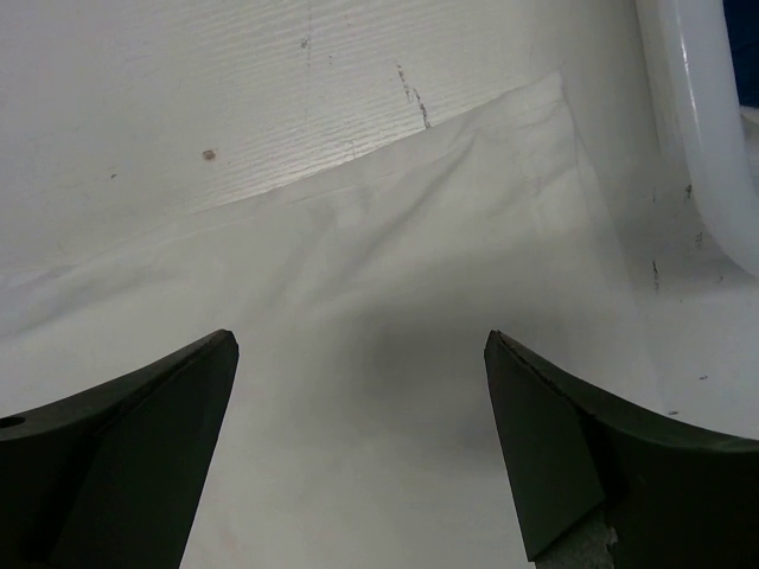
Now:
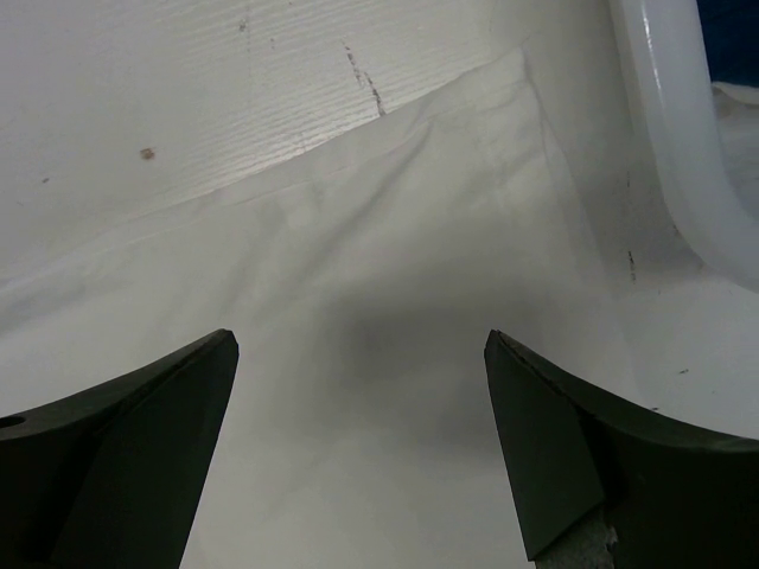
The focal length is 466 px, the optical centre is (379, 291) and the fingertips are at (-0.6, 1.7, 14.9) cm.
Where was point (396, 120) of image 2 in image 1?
[442, 132]
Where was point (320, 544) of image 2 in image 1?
[336, 543]
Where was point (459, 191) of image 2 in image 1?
[497, 199]
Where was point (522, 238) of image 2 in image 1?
[553, 247]
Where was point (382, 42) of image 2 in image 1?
[431, 62]
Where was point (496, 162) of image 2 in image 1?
[533, 174]
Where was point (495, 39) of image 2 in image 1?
[535, 63]
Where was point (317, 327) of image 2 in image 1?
[355, 324]
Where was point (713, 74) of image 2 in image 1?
[740, 94]
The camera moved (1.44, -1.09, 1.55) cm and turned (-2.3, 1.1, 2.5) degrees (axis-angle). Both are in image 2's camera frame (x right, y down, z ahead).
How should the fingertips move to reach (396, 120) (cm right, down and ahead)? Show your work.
Match in image 1: (442, 132)
Lens distortion: small
Corrected for the turn = (442, 132) rotated by (2.3, -1.1, -2.5) degrees = (426, 109)
Shift in x = 426 - 396 = 30 px
Pixels from centre = 426 - 379 = 47 px
Depth = (focal length × move right - pixels from centre × move ahead) / shift = (466 × 1.44 - 47 × 1.55) / 30 = (671.04 - 72.85) / 30 = 598.19 / 30 = 19.9 cm
Right of the camera = (x - centre x) × depth / focal length = (396 - 379) × 19.9 / 466 = 0.7 cm
Down from the camera = (y - centre y) × depth / focal length = (120 - 291) × 19.9 / 466 = -7.3 cm
Offset = (right, down, depth) - fingertips = (0.7, -7.3, 19.9) - (-0.6, 1.7, 14.9) = (1.3, -9.0, 5.0) cm
Would closing now pinch that exact spot? no
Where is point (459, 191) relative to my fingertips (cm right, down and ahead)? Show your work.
Match in image 1: (497, 199)
Lens distortion: small
Corrected for the turn = (497, 199) rotated by (2.3, -1.1, -2.5) degrees = (484, 175)
Shift in x = 484 - 459 = 25 px
Pixels from centre = 484 - 379 = 105 px
Depth = (focal length × move right - pixels from centre × move ahead) / shift = (466 × 1.44 - 105 × 1.55) / 25 = (671.04 - 162.75) / 25 = 508.29 / 25 = 20.3 cm
Right of the camera = (x - centre x) × depth / focal length = (459 - 379) × 20.3 / 466 = 3.5 cm
Down from the camera = (y - centre y) × depth / focal length = (191 - 291) × 20.3 / 466 = -4.4 cm
Offset = (right, down, depth) - fingertips = (3.5, -4.4, 20.3) - (-0.6, 1.7, 14.9) = (4.1, -6.1, 5.4) cm
Would closing now pinch that exact spot? no
